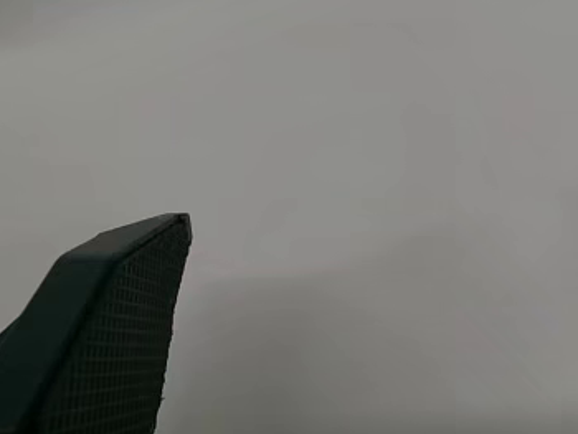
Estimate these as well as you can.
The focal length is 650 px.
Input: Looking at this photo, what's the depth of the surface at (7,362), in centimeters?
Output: 6.5 cm.
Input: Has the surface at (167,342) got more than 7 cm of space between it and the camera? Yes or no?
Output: Yes.
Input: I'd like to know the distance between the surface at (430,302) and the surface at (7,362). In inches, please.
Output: 3.3 in.
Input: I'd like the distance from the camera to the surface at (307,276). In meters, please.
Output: 0.134 m.
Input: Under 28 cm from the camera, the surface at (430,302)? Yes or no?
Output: Yes.
